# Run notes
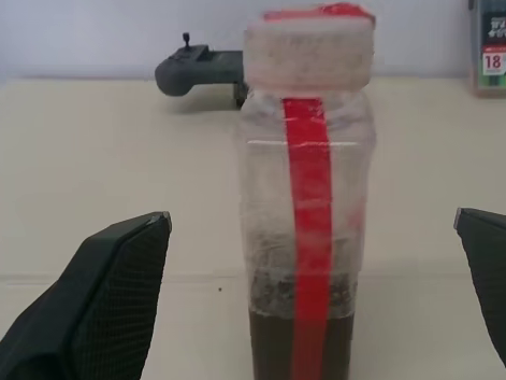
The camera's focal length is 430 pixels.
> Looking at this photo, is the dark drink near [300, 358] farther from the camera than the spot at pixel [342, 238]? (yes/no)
Yes.
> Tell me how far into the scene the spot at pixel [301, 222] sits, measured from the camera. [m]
0.142 m.
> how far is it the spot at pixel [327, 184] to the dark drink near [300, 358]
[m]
0.082 m.
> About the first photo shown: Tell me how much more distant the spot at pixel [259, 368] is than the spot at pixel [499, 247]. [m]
0.104 m.
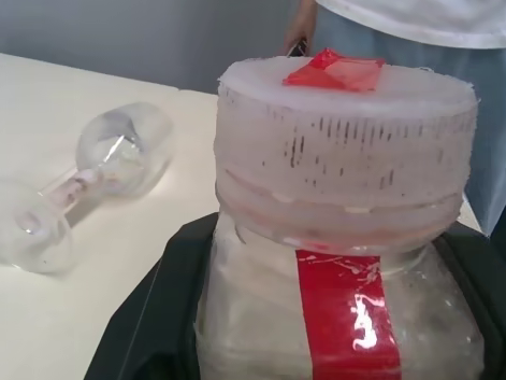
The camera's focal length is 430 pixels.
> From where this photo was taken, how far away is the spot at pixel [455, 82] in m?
0.066 m.
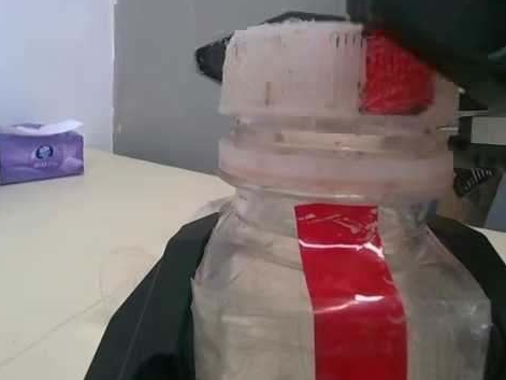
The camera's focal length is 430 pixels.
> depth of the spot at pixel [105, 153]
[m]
0.856 m.
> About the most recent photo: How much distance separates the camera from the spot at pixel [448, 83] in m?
0.062 m.
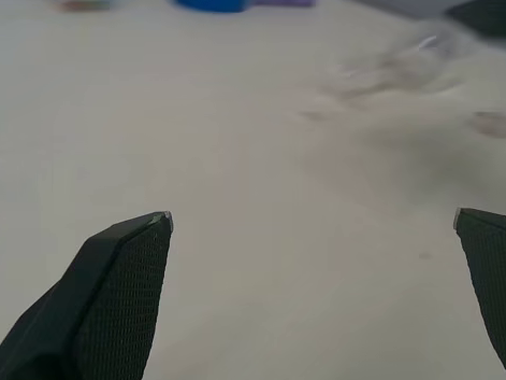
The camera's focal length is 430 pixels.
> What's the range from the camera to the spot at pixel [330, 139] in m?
0.339 m.
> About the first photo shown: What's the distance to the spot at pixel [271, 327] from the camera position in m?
0.170 m.
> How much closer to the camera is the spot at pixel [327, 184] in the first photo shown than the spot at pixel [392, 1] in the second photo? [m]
0.455 m.
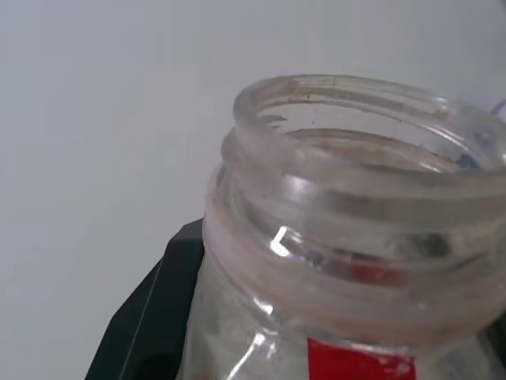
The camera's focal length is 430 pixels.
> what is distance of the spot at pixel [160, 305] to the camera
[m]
0.068 m.
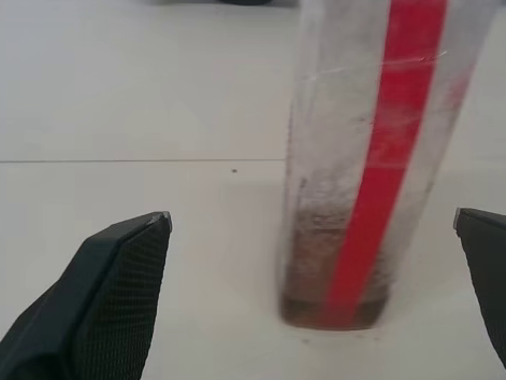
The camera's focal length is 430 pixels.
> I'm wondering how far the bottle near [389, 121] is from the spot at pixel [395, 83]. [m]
0.011 m.
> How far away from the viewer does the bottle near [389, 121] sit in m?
0.113 m.
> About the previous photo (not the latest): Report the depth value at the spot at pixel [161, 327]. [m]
0.065 m.
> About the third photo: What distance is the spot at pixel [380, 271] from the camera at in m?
0.061 m.
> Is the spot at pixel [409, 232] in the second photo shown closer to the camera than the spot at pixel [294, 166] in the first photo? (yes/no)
Yes.
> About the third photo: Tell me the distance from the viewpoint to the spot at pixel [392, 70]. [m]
0.059 m.
